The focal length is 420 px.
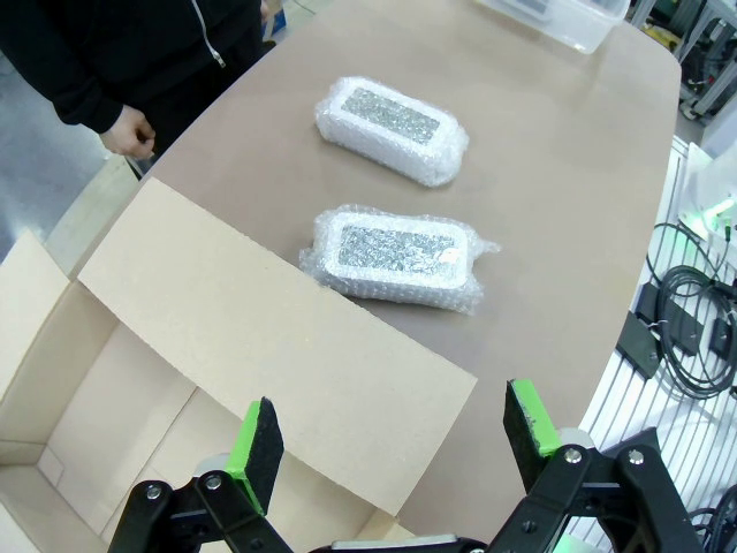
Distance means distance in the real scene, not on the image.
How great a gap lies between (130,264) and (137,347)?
155 millimetres

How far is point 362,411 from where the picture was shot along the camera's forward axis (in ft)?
1.04

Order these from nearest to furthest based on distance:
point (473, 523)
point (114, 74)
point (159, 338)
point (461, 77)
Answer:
point (159, 338), point (473, 523), point (114, 74), point (461, 77)

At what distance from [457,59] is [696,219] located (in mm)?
531

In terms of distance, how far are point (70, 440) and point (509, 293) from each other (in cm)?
57.5

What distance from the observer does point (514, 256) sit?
51.7 cm

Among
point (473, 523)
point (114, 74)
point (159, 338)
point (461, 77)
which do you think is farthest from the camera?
point (461, 77)

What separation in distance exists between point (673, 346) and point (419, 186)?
50.0cm

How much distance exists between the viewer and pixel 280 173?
51.3 centimetres

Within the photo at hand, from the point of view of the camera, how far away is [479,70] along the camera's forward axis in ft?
2.10

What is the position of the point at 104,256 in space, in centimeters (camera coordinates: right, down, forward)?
(-23.4, -2.7, 33.3)

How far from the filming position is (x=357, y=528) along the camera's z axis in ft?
1.25

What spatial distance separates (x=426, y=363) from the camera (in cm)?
33.5

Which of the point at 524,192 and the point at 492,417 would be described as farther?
the point at 524,192

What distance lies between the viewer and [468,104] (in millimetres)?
605

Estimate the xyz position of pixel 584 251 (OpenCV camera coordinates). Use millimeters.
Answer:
(321, -48, 537)

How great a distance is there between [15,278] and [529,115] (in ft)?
2.52

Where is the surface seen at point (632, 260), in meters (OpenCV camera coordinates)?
(0.416, -0.037, 0.541)

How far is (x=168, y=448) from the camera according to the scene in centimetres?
40.8

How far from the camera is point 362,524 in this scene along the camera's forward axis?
385 mm

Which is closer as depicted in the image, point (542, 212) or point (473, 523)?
point (473, 523)

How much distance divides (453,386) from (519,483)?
0.20 metres

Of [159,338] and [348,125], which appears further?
[348,125]
